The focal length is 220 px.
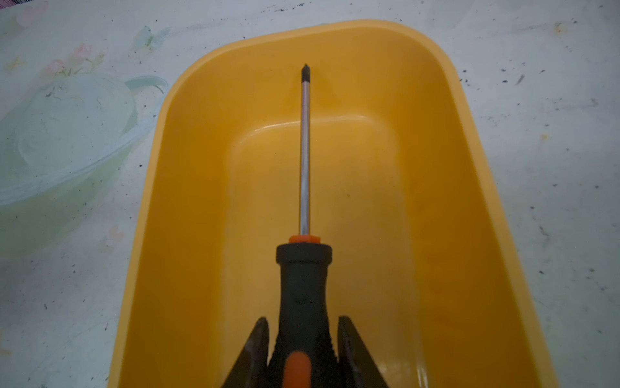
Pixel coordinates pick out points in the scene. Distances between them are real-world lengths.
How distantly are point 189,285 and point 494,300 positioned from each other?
152 mm

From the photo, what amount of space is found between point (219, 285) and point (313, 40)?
162 millimetres

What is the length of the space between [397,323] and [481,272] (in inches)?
2.52

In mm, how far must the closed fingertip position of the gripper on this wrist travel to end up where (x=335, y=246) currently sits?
69

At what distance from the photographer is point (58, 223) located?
7.83 inches

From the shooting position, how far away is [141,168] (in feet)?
0.666

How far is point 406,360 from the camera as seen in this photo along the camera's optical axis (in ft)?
0.428

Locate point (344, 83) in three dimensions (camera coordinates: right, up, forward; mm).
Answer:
(28, 79, 153)

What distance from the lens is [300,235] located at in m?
0.099

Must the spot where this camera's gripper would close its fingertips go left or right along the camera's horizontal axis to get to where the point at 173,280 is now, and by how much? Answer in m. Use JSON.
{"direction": "left", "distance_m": 0.071}

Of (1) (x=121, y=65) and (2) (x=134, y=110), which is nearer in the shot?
(2) (x=134, y=110)

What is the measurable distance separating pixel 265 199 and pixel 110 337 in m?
0.151

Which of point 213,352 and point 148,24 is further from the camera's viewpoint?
point 148,24

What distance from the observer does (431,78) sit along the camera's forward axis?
4.59 inches

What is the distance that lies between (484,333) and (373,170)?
0.354ft

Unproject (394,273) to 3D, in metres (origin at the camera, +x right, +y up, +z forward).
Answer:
(0.060, -0.044, 0.145)

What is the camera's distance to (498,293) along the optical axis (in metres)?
0.085

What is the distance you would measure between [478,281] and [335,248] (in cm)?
8.1

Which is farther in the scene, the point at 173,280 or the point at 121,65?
the point at 121,65

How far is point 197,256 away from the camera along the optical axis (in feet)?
0.459

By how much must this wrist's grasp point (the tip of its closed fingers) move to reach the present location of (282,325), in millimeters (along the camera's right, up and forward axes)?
(-7, 6, -10)

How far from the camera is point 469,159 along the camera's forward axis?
0.096 m

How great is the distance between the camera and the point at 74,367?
0.160m

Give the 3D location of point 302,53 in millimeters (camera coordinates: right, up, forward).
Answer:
(-1, 88, 137)

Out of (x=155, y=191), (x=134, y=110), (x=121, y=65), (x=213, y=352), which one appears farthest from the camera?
(x=121, y=65)

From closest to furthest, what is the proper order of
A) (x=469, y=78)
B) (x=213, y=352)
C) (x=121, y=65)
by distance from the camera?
(x=213, y=352), (x=469, y=78), (x=121, y=65)

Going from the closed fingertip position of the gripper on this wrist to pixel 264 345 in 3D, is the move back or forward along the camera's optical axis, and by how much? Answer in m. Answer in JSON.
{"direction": "back", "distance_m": 0.017}
